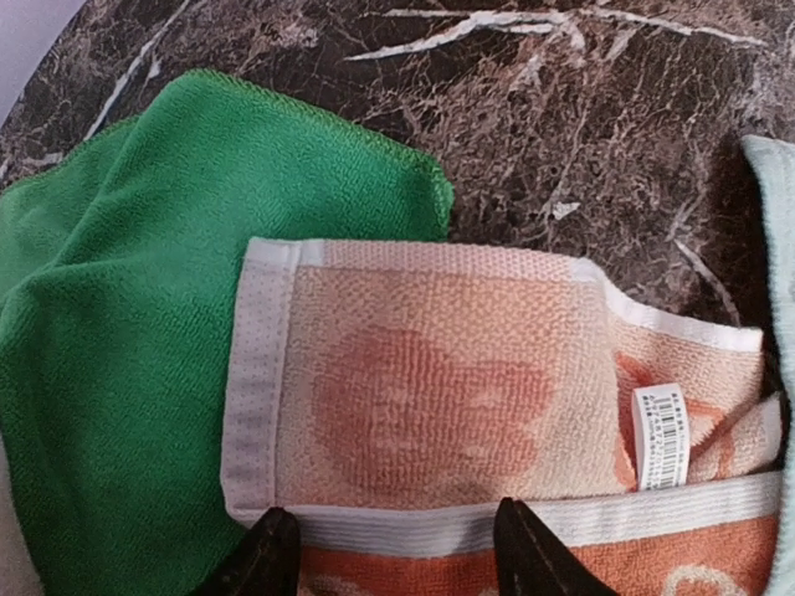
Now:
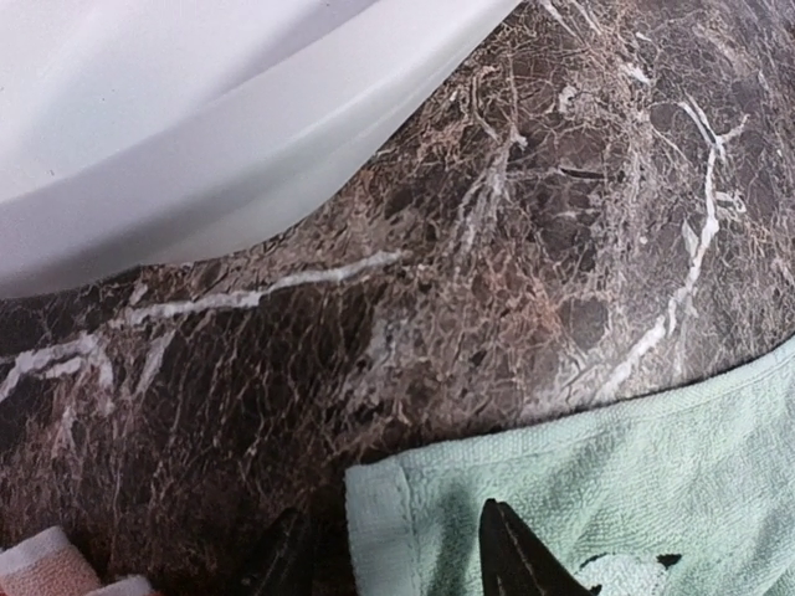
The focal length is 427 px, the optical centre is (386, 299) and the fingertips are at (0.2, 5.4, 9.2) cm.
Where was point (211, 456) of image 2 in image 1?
[665, 115]
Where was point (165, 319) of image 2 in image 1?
[628, 21]
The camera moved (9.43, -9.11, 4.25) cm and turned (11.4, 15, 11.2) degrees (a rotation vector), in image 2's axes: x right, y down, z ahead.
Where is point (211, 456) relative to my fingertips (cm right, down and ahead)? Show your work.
Match in image 1: (665, 115)
Lens distortion: too large to triangulate
Depth by eye ~ 10.0 cm
Right of the camera ~ -4.6 cm
Down from the camera ~ 4.1 cm
From the fingertips = (right, down, depth) - fingertips = (-4.6, 4.1, 10.0) - (0.2, 5.4, 9.2) = (-4.8, -1.3, 0.8) cm
Would the fingertips close on that exact spot? maybe
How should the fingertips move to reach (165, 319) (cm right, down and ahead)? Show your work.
Match in image 1: (628, 21)
Lens distortion: too large to triangulate
Depth by eye ~ 10.6 cm
Right of the camera ~ -6.0 cm
Down from the camera ~ 0.6 cm
From the fingertips = (right, down, depth) - fingertips = (-6.0, 0.6, 10.6) - (0.2, 5.4, 9.2) = (-6.2, -4.8, 1.4) cm
Would the fingertips close on that exact spot? no
